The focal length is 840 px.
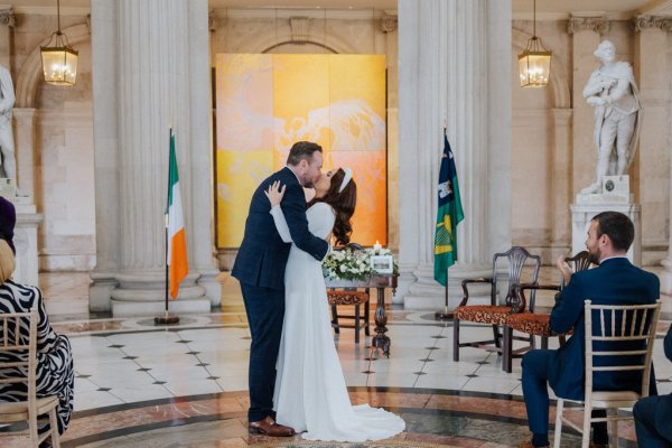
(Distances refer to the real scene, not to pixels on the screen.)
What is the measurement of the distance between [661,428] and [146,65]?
27.0ft

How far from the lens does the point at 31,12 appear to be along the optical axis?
16906 millimetres

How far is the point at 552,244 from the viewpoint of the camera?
17.8 meters

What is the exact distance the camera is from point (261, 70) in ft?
52.3

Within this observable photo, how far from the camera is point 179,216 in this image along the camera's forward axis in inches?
377

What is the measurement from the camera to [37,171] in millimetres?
17203

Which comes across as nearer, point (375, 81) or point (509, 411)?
point (509, 411)

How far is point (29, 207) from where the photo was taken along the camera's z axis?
10602 millimetres

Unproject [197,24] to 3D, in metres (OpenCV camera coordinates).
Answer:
(-1.78, -2.58, 10.90)

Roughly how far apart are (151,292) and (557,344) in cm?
483

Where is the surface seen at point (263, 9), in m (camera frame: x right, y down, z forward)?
(-1.46, -4.32, 17.03)

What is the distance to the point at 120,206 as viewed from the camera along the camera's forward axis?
10586 mm

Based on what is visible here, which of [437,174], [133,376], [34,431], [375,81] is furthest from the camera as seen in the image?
[375,81]

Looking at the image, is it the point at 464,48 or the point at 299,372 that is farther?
the point at 464,48

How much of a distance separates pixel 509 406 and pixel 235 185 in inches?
425

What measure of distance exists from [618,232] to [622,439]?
1.50 meters

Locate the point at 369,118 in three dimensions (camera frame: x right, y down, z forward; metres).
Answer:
(0.64, -2.06, 16.41)

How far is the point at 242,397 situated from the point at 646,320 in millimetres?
2999

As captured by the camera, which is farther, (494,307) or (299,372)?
(494,307)

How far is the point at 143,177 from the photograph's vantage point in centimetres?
1028

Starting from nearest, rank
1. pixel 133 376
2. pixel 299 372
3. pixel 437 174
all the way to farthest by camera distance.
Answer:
pixel 299 372
pixel 133 376
pixel 437 174

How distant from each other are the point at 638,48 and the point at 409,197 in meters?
8.68

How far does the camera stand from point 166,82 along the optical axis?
34.0 ft
